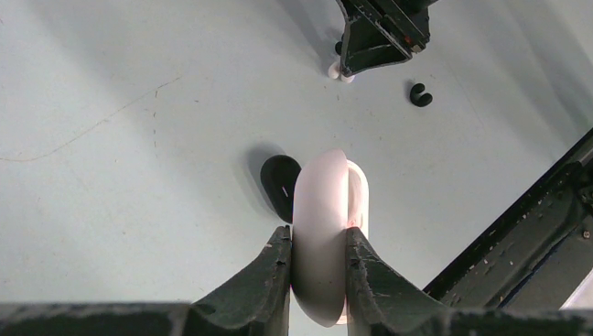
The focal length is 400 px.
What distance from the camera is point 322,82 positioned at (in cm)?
41.4

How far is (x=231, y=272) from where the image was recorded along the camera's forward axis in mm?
355

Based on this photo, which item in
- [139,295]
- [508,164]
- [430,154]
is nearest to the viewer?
[139,295]

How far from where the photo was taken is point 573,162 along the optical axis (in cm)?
50.0

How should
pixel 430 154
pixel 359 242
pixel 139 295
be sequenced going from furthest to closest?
pixel 430 154 → pixel 139 295 → pixel 359 242

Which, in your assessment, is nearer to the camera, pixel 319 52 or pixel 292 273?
pixel 292 273

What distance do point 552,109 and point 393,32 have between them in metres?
0.328

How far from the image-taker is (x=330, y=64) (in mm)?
421

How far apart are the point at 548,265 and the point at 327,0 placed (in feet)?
1.343

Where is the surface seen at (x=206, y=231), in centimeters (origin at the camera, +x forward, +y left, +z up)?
(35.5, 7.9, -5.6)

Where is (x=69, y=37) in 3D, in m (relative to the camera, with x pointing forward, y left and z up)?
(0.352, 0.192, 0.111)

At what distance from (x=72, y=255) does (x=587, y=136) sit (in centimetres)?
62.9

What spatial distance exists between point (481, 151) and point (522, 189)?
76 mm

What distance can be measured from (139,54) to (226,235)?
18.0 cm

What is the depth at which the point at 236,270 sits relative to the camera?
14.02 inches

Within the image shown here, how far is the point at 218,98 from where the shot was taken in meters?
0.380

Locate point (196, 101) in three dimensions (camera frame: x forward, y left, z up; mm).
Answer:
(373, 91, 61)

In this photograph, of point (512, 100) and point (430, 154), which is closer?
point (430, 154)

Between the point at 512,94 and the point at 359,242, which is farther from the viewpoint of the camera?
the point at 512,94

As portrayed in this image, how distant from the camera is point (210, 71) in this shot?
1.252 feet

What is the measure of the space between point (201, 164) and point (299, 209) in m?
0.240

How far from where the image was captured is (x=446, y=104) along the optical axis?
457mm

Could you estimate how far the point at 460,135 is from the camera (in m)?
0.456
